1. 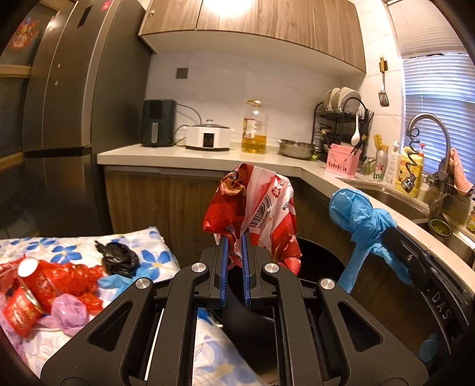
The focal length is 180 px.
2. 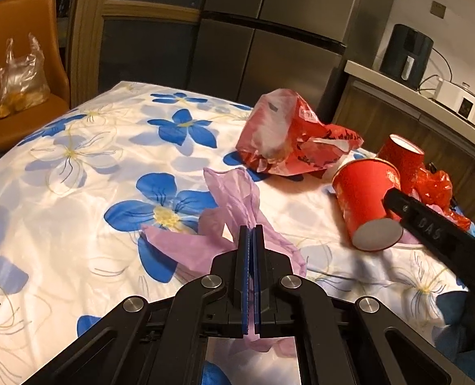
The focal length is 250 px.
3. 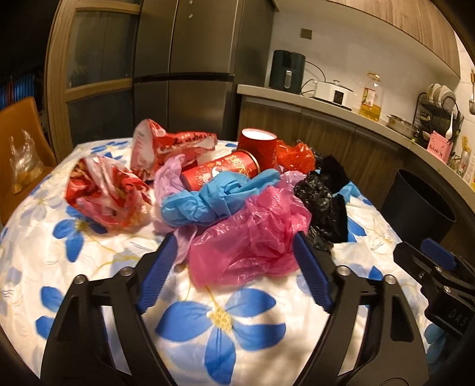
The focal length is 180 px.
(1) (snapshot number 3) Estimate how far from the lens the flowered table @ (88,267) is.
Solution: Approximately 12.0 cm.
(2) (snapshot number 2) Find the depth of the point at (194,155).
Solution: The point at (194,155) sits about 27.1 cm away.
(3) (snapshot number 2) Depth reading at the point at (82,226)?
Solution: Roughly 15.4 cm.
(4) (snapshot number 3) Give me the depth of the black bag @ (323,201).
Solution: 17.0 cm or so.
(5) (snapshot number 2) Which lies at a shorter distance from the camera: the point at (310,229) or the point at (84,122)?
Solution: The point at (310,229).
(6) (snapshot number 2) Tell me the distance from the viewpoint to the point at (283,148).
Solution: That's 25.4 cm.
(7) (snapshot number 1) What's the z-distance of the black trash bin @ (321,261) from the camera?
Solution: About 32.6 cm from the camera.
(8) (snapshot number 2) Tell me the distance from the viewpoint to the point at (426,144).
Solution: Close to 71.0 cm.
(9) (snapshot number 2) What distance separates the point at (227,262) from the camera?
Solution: I'd say 9.8 cm.
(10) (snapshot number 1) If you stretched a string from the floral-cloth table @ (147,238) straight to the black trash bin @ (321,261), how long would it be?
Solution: About 42.3 cm, straight-line.
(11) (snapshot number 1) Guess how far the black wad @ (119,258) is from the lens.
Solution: It's about 27.6 cm away.
